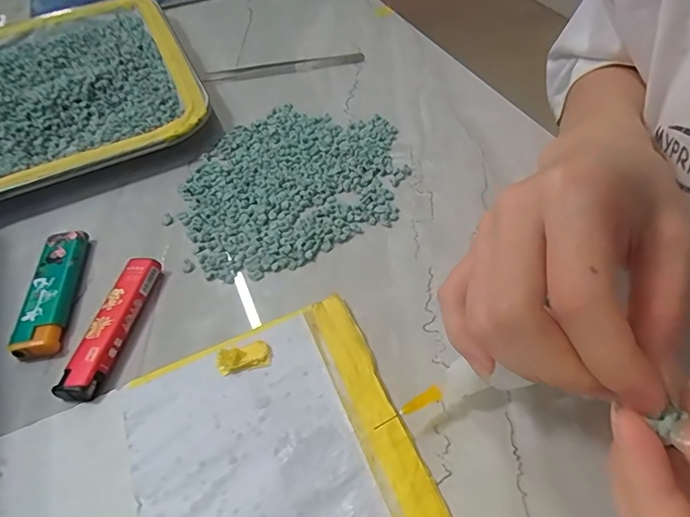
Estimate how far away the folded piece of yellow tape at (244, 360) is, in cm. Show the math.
Edges: (216, 364), (271, 350)
Actual size ≈ 2.7 cm
Size in the image = sqrt((271 - 216)^2 + (364 - 350)^2) = 57 px
Focal length ≈ 500 px
Depth = focal length * actual size / size in the image = 500 * 2.7 / 57 = 23.7 cm
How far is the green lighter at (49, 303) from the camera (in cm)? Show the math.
Edges: (70, 231), (30, 359)
Actual size ≈ 7.3 cm
Size in the image = sqrt((70 - 30)^2 + (359 - 231)^2) = 134 px
Depth = focal length * actual size / size in the image = 500 * 7.3 / 134 = 27.2 cm
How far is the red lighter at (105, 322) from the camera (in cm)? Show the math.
Edges: (152, 258), (68, 401)
Actual size ≈ 8.4 cm
Size in the image = sqrt((152 - 68)^2 + (401 - 258)^2) = 166 px
Depth = focal length * actual size / size in the image = 500 * 8.4 / 166 = 25.3 cm
